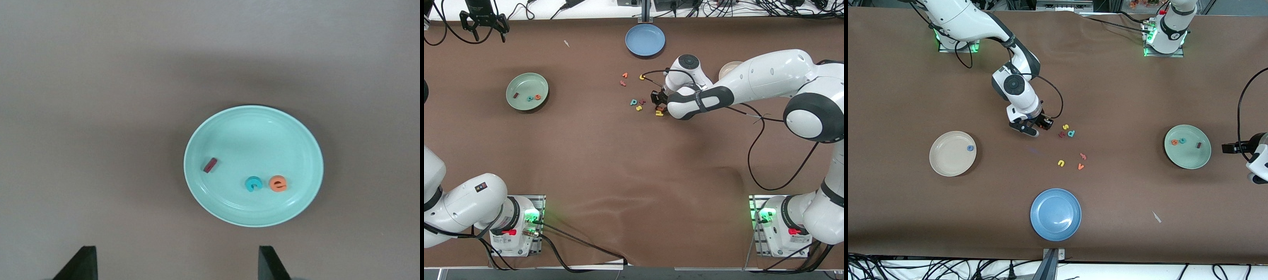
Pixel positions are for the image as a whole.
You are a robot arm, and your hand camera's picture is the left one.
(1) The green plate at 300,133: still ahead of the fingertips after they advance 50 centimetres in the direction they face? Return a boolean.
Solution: False
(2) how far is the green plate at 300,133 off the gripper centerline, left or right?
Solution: 15.2 centimetres right
